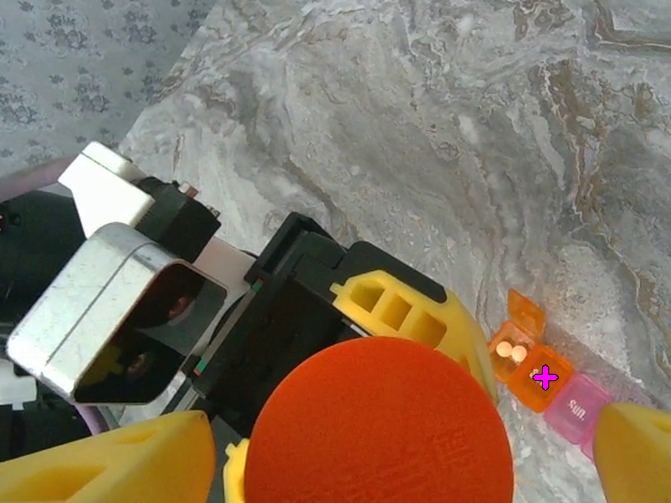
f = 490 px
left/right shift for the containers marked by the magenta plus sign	Right 9.8 centimetres
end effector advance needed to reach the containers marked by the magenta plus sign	18.4 centimetres
